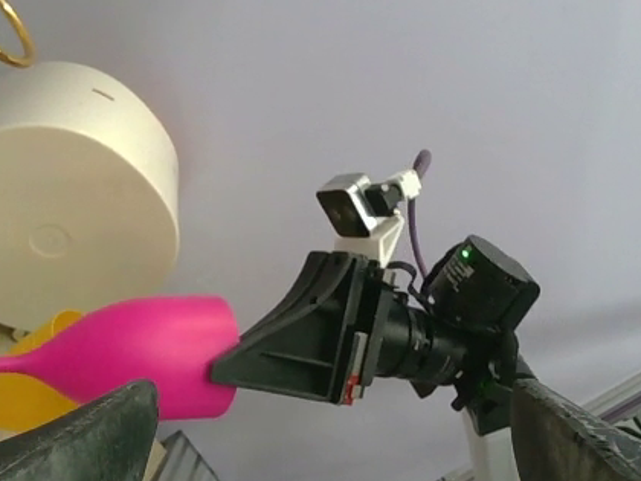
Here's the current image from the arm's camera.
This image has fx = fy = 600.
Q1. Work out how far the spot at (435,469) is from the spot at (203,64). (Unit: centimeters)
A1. 64.9 centimeters

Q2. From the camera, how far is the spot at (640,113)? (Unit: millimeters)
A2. 746 millimeters

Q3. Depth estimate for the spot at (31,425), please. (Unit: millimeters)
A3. 481 millimeters

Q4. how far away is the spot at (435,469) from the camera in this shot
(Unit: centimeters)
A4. 85.7 centimeters

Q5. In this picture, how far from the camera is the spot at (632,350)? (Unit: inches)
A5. 31.9 inches

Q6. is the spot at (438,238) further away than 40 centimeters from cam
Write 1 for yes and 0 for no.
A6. 1

